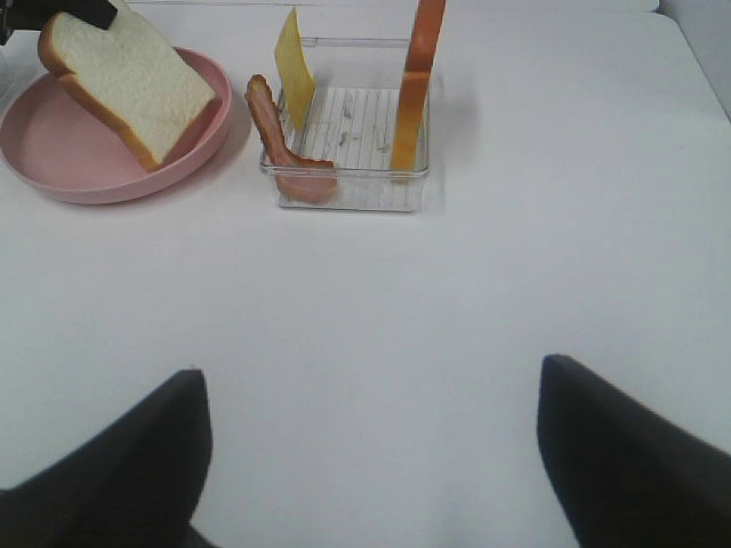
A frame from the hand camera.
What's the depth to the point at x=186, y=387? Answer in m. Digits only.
0.105
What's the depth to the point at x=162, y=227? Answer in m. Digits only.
0.468
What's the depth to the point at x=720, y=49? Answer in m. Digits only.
0.566
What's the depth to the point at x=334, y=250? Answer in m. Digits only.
0.449
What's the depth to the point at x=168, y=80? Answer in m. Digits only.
0.504
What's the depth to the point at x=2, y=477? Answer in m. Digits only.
0.343
